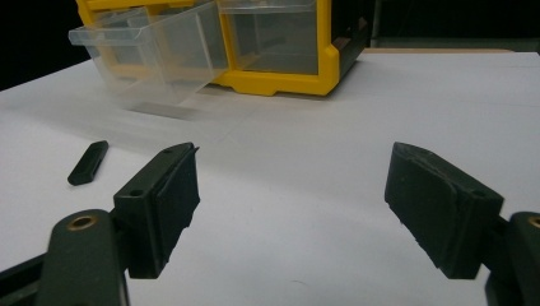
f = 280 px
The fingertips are 69 millimeters off the table.
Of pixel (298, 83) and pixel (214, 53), pixel (298, 83) is lower.
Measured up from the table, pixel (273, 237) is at 0 millimeters.
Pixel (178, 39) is 83 millimeters above the table.
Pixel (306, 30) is 74 millimeters above the table.
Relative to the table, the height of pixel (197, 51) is 64 millimeters.
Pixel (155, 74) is 57 millimeters above the table.
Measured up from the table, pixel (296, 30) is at 74 millimeters.
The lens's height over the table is 140 millimeters.
